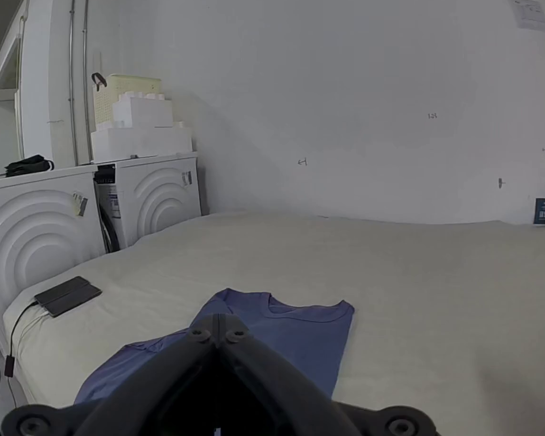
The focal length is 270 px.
How far is pixel (383, 125) from where the picture was taken? No need to be exact. 113 cm
camera to pixel (51, 213) distance pls
No need to be exact. 72 cm
Estimate the true distance between pixel (51, 213) and pixel (81, 68). No need to be exact. 144 cm
what depth is pixel (81, 68) at
No need to be exact. 141 cm
Which is farther out, pixel (273, 285) or pixel (129, 167)? Pixel (129, 167)
Please report the distance between the lens and pixel (158, 290). No need to be exact. 62 cm
What's the distance to pixel (123, 192) from the camera position? No need to be exact. 101 cm
